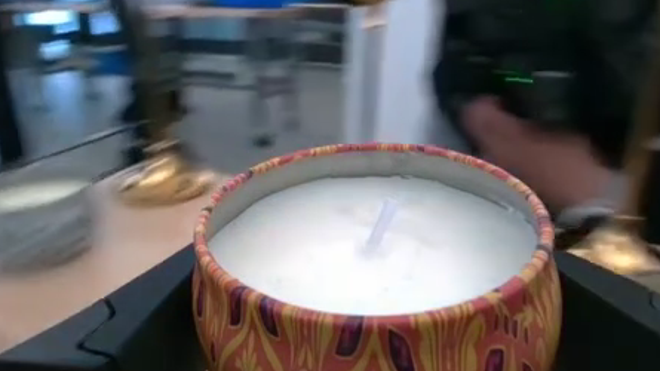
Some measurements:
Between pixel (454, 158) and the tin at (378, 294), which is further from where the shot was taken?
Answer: pixel (454, 158)
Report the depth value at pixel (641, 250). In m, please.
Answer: 0.245
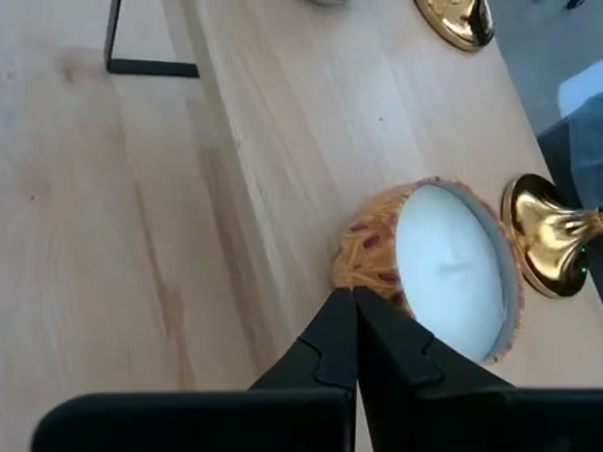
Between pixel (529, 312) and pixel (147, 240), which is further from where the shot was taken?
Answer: pixel (147, 240)
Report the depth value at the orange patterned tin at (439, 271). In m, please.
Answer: 0.121
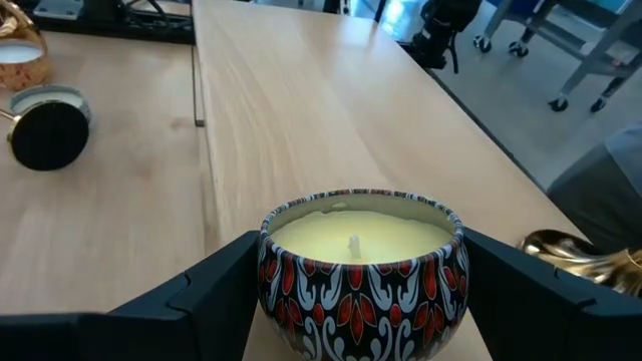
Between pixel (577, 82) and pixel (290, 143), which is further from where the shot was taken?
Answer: pixel (577, 82)
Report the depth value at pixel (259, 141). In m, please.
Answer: 0.175
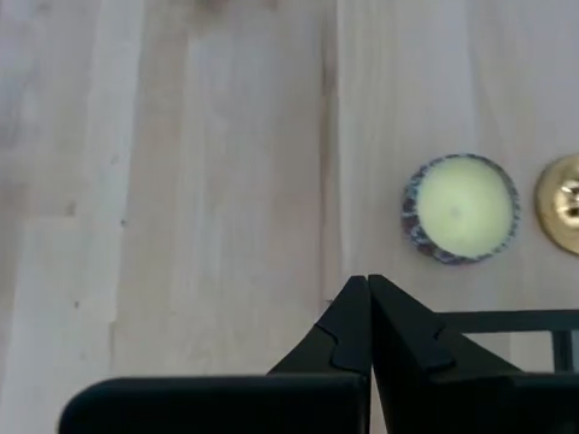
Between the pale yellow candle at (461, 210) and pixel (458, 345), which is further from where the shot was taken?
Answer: pale yellow candle at (461, 210)
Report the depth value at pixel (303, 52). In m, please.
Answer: 0.413
